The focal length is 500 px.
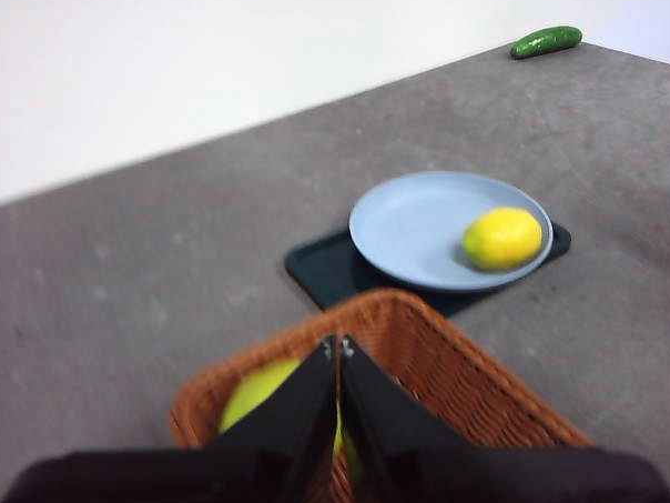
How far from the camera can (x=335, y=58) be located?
0.80 metres

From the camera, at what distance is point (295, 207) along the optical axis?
1.998 feet

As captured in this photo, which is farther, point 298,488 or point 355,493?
point 355,493

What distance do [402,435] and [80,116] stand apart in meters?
0.68

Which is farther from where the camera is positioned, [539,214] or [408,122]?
[408,122]

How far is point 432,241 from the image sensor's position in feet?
1.76

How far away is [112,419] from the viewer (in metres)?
0.39

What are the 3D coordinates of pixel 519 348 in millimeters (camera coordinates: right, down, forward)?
(154, 80, 419)

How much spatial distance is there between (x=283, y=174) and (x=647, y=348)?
0.45 meters

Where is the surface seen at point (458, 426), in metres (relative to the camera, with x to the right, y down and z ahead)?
(0.086, 0.122, 0.351)

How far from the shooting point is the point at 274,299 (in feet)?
1.59

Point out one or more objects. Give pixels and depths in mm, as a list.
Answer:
- basket [464, 373]: 344 mm
- plate [414, 222]: 564 mm
- green cucumber [546, 41]: 963 mm
- lemon [504, 239]: 458 mm

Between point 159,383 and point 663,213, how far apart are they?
0.55m

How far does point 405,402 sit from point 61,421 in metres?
0.39

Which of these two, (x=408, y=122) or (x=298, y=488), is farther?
(x=408, y=122)

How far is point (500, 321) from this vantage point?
1.463ft

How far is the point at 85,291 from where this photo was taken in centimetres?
50.8

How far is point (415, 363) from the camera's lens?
0.38 metres
